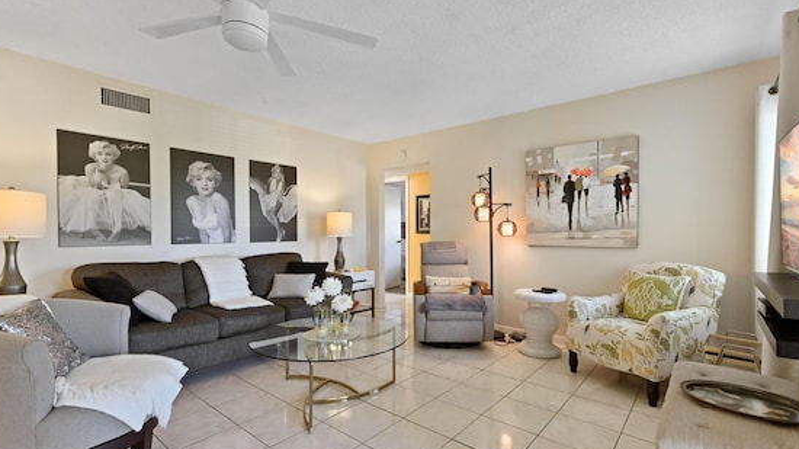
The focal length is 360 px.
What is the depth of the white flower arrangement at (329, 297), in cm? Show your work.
Edges: (307, 304), (341, 281)
Physical size ≈ 29.0 cm
Size in pixels = sqrt((341 - 307)^2 + (304 - 281)^2) = 41 px
Distance from the camera = focal length * physical size / size in pixels = 360 * 29.0 / 41 = 254.6 cm
